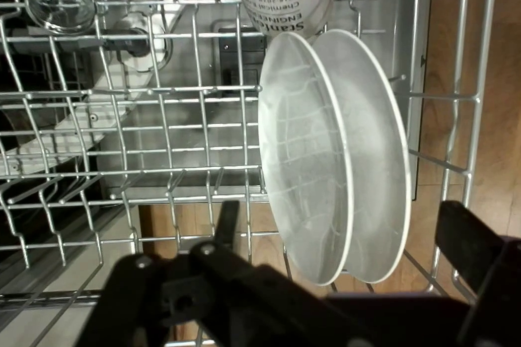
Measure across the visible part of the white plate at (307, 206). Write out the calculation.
True span: about 18.7 cm
Edges: (283, 33), (327, 283)
Span in pixels = sqrt((327 - 283)^2 + (283 - 33)^2) = 254 px
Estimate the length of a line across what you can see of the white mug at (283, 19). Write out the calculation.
True span: about 7.0 cm
Edges: (251, 19), (327, 19)
Span in pixels = 327 - 251 = 76 px
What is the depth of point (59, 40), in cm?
33.6
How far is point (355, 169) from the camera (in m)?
0.269
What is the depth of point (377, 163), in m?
0.244
